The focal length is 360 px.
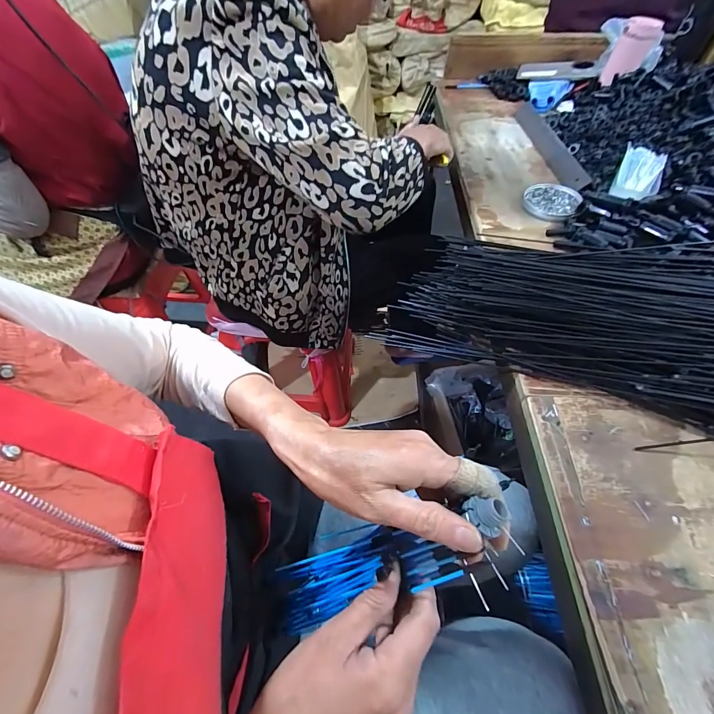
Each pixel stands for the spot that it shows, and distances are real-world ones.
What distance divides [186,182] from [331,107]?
0.28 meters

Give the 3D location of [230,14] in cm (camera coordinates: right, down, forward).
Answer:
(-14.7, -39.2, 41.6)

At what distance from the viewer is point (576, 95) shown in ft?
2.71

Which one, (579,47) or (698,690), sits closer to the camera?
(698,690)

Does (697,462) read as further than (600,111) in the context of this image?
No

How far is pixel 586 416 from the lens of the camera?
0.40 meters

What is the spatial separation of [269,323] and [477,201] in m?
0.45

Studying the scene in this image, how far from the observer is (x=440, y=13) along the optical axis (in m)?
1.67

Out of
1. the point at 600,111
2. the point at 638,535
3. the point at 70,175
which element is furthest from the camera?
the point at 600,111

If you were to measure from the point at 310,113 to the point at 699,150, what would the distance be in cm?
62.3

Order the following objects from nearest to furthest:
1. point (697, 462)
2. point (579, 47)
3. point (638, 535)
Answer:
point (638, 535) → point (697, 462) → point (579, 47)

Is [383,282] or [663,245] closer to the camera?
[663,245]

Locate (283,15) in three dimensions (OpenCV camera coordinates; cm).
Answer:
(-8.9, -40.0, 43.0)

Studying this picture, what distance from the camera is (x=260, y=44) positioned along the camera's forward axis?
426mm

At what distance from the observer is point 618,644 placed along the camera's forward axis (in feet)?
0.92

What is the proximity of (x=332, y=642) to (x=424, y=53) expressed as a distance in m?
2.28

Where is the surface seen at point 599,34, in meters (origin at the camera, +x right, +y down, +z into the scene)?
(0.529, -0.709, 0.845)

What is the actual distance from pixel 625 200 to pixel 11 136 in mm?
959

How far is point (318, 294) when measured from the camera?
2.363ft

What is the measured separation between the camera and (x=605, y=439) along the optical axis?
0.38 meters

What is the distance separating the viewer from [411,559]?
0.24 metres

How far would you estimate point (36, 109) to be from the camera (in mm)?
548

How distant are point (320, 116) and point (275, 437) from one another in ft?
1.30
